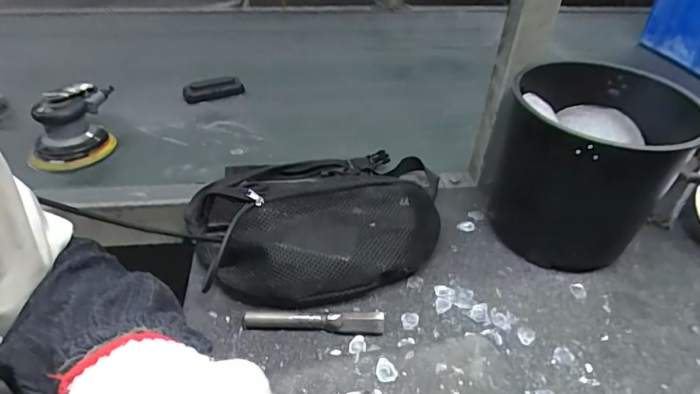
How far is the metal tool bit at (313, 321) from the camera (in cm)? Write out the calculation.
Endpoints: (241, 322), (384, 323)
Actual size ≈ 14.1 cm
Size in the image = √((384 − 241)² + (323 − 322)²) = 143 px
Focal length ≈ 440 px
Distance from the camera = focal length × actual size / size in the image = 440 × 14.1 / 143 = 43.4 cm
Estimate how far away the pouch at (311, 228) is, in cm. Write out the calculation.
Endpoints: (194, 249), (441, 222)
Actual size ≈ 29.6 cm
Size in the image = √((441 − 194)² + (249 − 222)²) = 248 px
Distance from the camera = focal length × actual size / size in the image = 440 × 29.6 / 248 = 52.5 cm
